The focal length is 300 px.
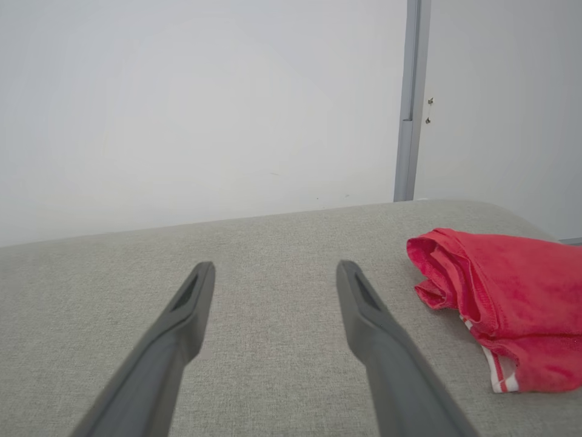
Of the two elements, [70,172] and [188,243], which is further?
[70,172]

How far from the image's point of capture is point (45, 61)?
0.483 m

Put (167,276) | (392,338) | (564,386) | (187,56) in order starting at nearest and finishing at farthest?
1. (392,338)
2. (564,386)
3. (167,276)
4. (187,56)

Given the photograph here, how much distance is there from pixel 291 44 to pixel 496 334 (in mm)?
522

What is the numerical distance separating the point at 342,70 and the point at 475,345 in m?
0.493

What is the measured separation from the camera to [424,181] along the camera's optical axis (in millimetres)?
677

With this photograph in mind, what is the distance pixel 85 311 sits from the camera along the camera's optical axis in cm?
30.3

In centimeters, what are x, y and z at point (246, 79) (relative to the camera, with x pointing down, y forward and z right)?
(-25.9, 54.8, -8.3)

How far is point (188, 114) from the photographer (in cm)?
56.4

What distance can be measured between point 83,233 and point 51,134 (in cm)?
23.1

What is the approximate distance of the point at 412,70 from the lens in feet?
1.858

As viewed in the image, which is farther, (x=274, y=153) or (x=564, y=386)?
(x=274, y=153)

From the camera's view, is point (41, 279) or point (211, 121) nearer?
point (41, 279)

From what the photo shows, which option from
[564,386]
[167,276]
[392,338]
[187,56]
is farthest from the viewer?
[187,56]

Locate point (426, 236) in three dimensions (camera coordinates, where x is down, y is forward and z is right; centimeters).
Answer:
(1.6, 27.6, 12.1)

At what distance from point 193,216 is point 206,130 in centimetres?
19.8

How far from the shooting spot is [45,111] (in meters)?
0.527

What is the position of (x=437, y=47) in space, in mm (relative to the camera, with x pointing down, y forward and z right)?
(-313, 553, 267)

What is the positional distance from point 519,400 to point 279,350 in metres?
0.166

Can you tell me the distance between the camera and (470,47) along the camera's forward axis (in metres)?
0.557

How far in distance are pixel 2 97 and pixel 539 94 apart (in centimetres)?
104.7

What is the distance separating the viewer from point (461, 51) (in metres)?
0.559

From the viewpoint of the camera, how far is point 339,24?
1.710 feet
